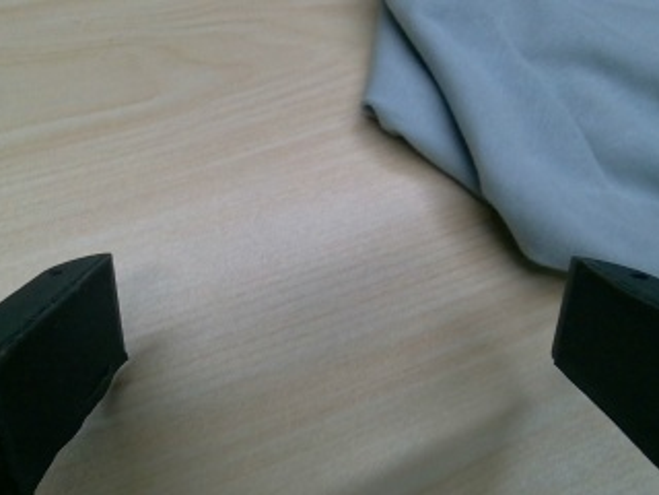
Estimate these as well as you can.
depth of pixel <336, 54> - 6.0 inches
viewer distance to pixel <194, 295> - 4.1 inches
pixel <379, 104> z-depth - 5.3 inches
viewer distance to pixel <44, 211> - 4.4 inches
